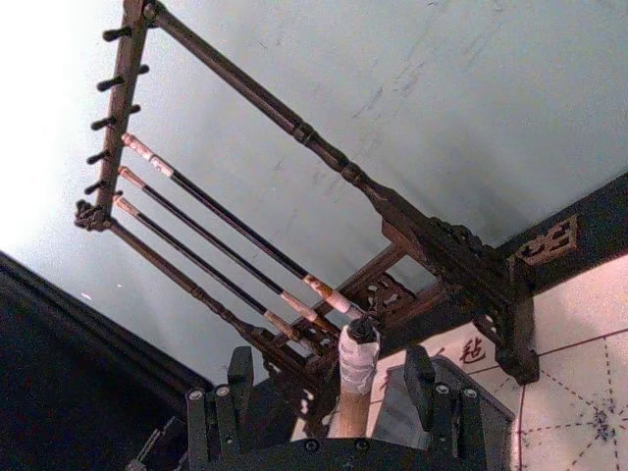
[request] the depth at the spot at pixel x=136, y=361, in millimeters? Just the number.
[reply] 947
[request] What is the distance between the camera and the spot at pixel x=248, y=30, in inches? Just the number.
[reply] 13.3
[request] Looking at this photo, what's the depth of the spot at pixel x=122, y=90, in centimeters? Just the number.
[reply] 29.0
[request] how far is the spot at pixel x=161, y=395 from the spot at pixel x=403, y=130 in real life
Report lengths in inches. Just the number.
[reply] 35.1
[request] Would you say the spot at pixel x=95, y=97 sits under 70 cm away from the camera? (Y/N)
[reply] Y
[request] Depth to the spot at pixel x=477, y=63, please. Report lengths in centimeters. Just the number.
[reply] 28.3
